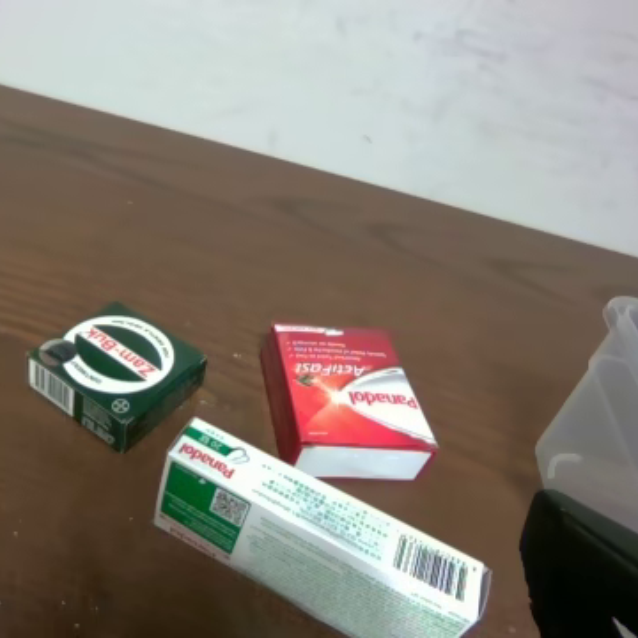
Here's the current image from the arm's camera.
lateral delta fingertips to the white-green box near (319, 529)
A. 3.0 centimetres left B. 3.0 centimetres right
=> B.
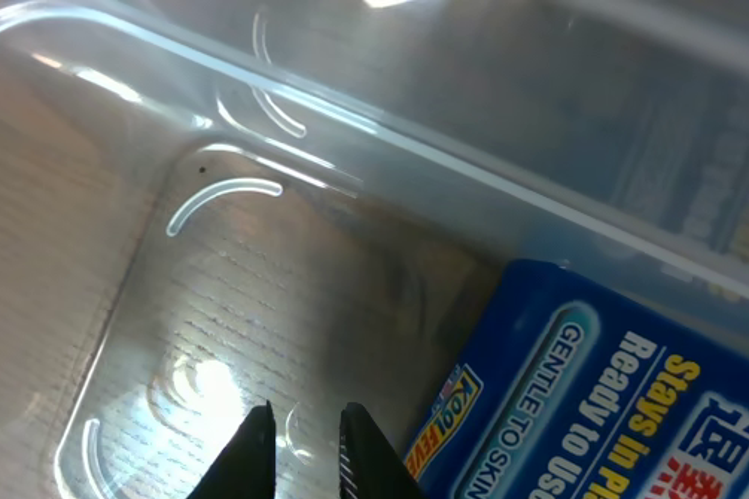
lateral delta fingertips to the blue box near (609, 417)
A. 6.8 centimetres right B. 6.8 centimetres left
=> A.
